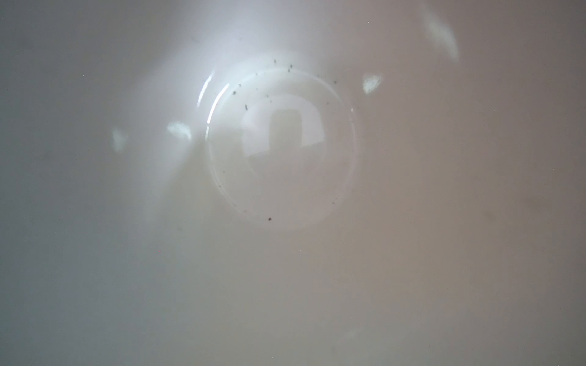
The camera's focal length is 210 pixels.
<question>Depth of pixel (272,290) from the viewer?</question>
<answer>0.060 m</answer>
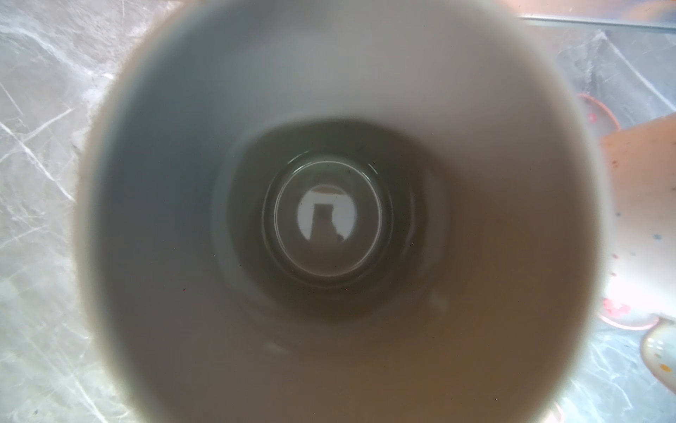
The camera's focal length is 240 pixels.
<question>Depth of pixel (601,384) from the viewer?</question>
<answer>0.158 m</answer>
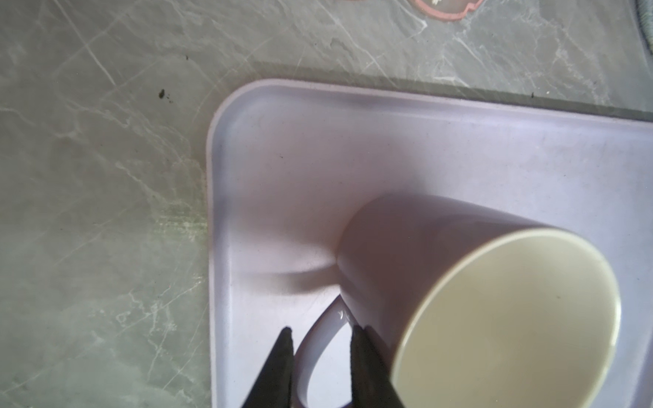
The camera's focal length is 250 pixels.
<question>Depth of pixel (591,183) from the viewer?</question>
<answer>0.188 m</answer>
